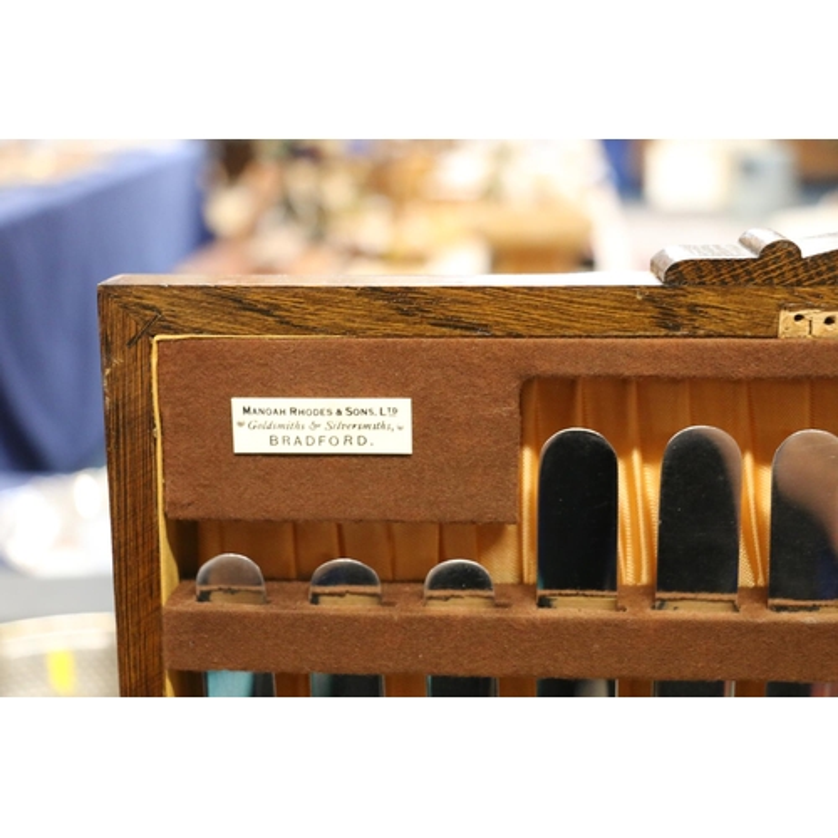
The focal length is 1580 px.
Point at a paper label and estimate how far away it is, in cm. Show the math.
Position in the image: (322, 426)
Endpoints: (233, 426), (411, 426)
Span in pixels = 411 - 233 = 178 px
Physical span ~ 4.5 cm
Distance = focal length * physical span / span in pixels = 1580 * 4.5 / 178 = 39.9 cm
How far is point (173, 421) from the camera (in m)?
0.40
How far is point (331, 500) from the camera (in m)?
0.40
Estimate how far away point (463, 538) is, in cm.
41.5
